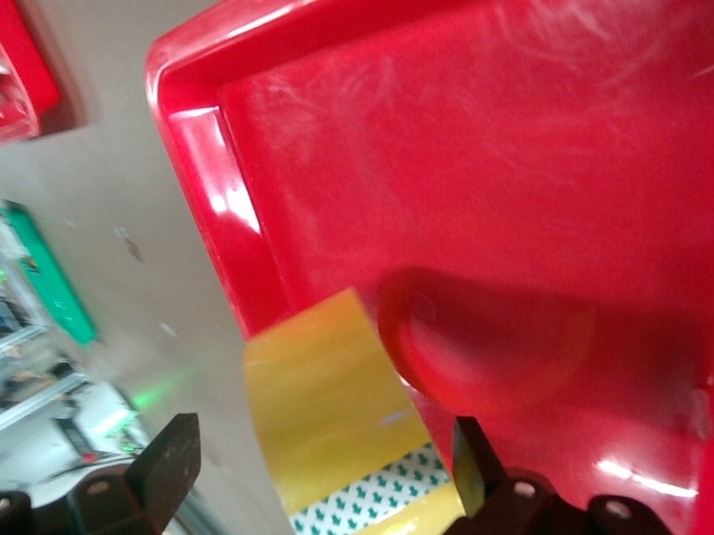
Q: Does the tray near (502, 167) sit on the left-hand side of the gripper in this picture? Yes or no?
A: No.
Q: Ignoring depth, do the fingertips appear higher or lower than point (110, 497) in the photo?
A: Higher.
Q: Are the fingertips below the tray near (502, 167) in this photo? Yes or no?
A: Yes.
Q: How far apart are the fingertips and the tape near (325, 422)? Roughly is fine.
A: About 0.01 m.
